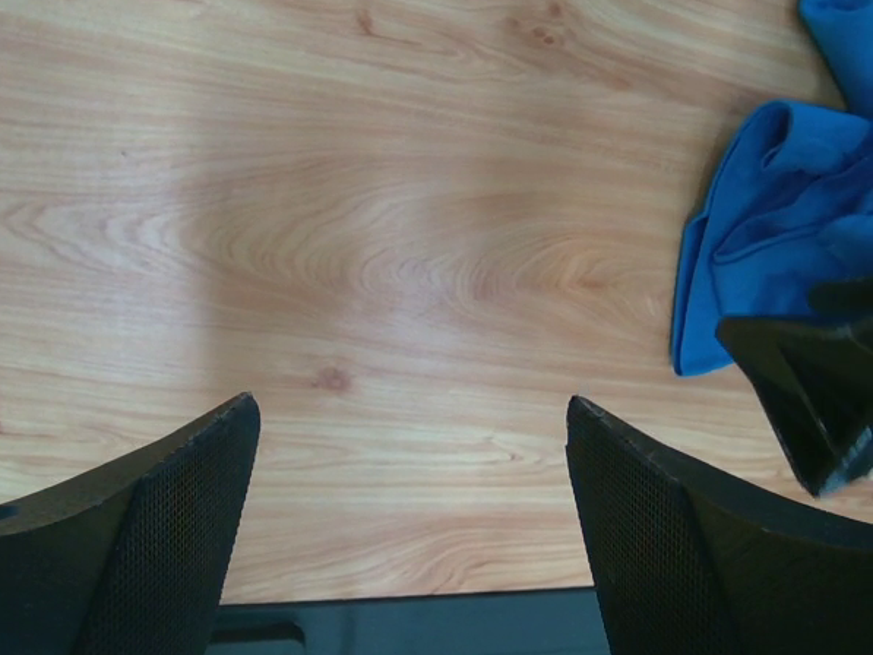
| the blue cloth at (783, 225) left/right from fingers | right by 6.9 in |
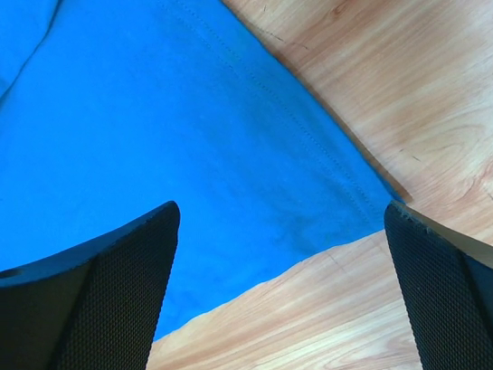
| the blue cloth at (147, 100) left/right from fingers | left by 3.0 in |
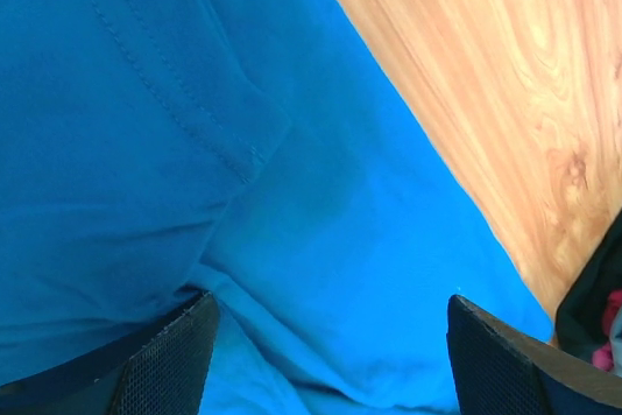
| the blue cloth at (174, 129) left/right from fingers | left by 1.6 in |
